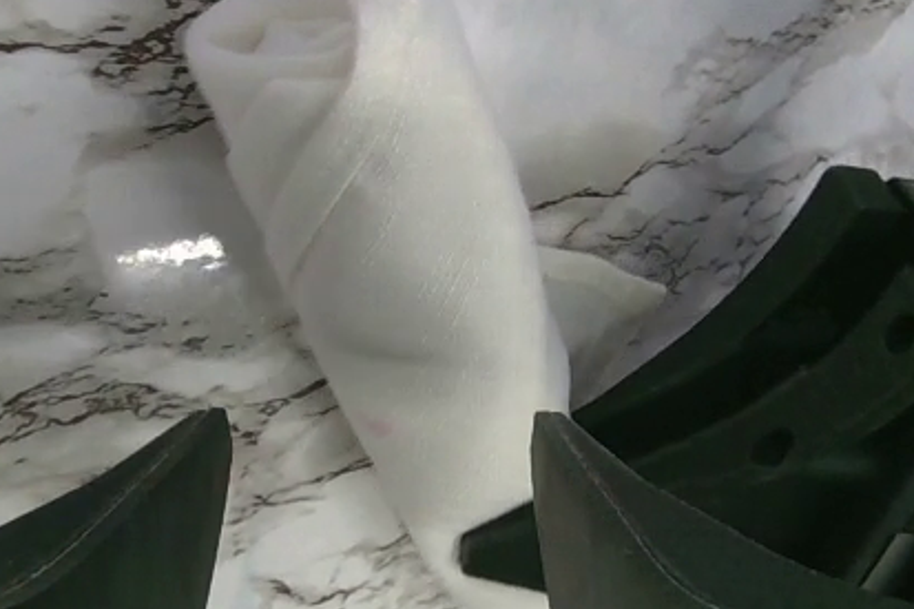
Is the cream-white napkin at <368, 156> positioned less than 0.02 m from the arm's fingertips? Write 1 for yes and 0 for no.
0
